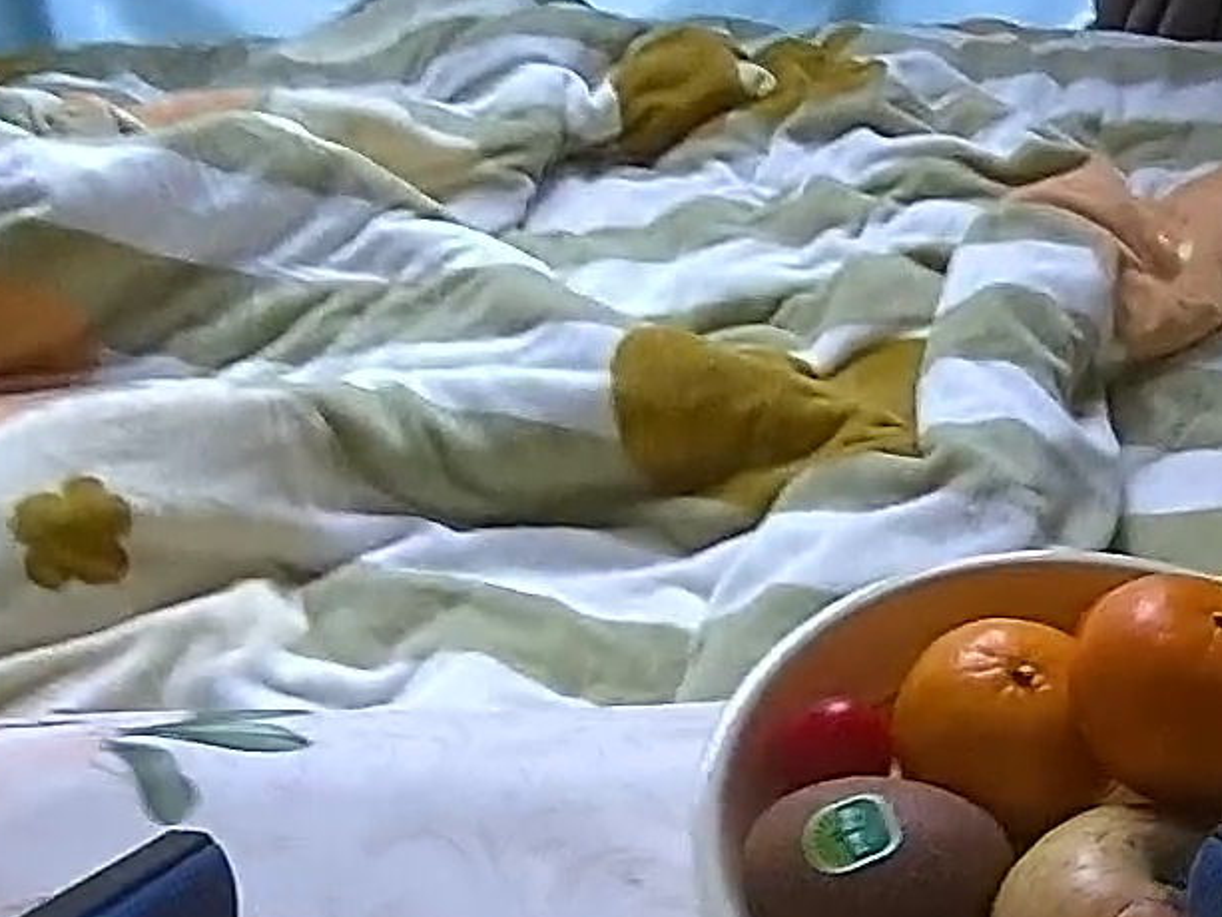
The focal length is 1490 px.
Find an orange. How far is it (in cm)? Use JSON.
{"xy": [1189, 682], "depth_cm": 31.3}
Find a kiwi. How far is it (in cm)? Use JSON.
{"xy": [880, 880], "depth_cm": 31.8}
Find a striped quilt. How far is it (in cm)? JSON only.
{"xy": [481, 341], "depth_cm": 82.7}
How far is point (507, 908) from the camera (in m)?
0.366
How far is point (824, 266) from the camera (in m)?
0.956
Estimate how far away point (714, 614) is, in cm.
67.7
